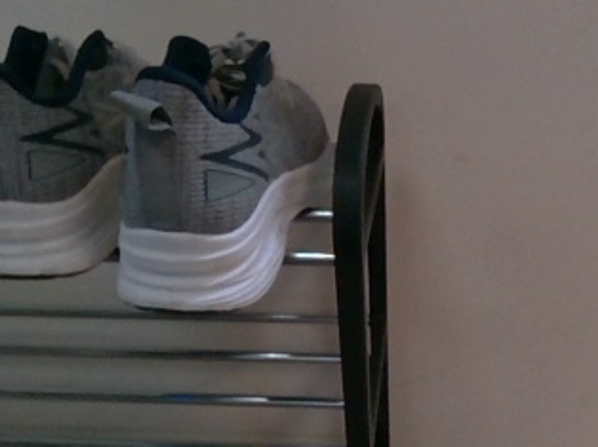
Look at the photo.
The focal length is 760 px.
distance from camera to the surface at column 585, row 115 - 569 mm
closer to viewer the surface at column 547, row 96 vs the surface at column 136, row 236 - the surface at column 136, row 236
nearer the camera, the surface at column 185, row 233 or the surface at column 416, row 212 - the surface at column 185, row 233
farther of the surface at column 450, row 175 and the surface at column 178, row 257 - the surface at column 450, row 175
the surface at column 185, row 233 to the surface at column 585, row 115 straight line - 328 mm
est. distance the surface at column 416, row 212 to the surface at column 450, row 175 - 41 mm
